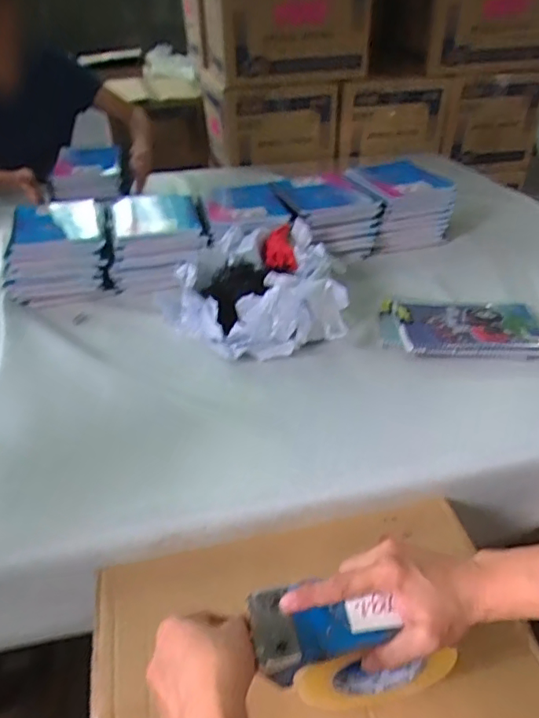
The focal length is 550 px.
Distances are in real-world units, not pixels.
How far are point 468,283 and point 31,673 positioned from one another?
131.1 cm

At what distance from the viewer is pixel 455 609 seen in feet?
1.331

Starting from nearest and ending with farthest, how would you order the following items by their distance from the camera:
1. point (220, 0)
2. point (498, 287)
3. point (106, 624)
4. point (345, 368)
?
point (106, 624) < point (345, 368) < point (498, 287) < point (220, 0)

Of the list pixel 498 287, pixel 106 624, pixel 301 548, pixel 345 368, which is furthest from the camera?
pixel 498 287

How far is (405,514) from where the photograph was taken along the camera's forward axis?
2.089 ft

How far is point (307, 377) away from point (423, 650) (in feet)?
1.578

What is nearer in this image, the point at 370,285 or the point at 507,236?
the point at 370,285

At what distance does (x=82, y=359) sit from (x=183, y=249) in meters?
0.279

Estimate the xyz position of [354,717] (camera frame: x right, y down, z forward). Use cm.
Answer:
(7.3, 30.9, 47.3)

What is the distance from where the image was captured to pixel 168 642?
0.366 meters

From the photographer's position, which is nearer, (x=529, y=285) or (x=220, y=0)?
(x=529, y=285)

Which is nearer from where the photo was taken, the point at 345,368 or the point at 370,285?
the point at 345,368

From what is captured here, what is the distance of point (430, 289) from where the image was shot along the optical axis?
1.022 metres

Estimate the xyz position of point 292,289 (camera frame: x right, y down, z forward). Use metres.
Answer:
(0.036, -0.108, 0.850)

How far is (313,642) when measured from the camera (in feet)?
1.304

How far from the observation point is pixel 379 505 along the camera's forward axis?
63.1 centimetres

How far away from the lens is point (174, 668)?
0.342m

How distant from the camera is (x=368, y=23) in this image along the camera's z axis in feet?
5.228

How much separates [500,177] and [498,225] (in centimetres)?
104.7

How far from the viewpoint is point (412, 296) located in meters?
0.996

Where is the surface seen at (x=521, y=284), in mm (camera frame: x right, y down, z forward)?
(523, -154, 1139)

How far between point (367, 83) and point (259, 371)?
121.4 cm

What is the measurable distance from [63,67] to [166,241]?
0.876 metres
